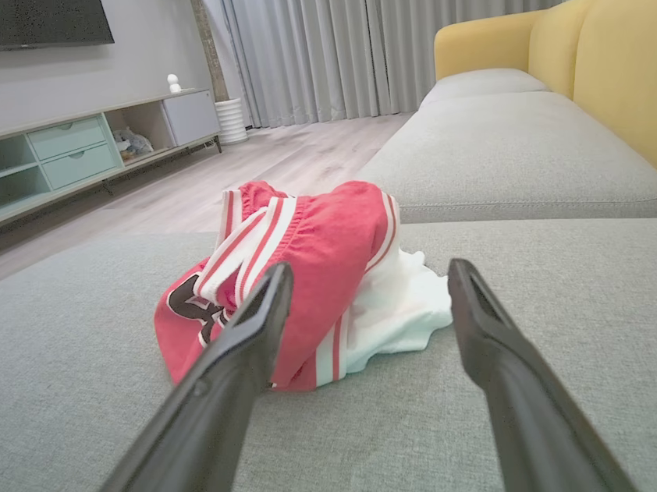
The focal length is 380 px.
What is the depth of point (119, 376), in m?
0.278
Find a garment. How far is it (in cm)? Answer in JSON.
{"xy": [369, 298], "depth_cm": 25.7}
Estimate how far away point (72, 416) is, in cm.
25.1
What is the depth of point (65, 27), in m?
2.172
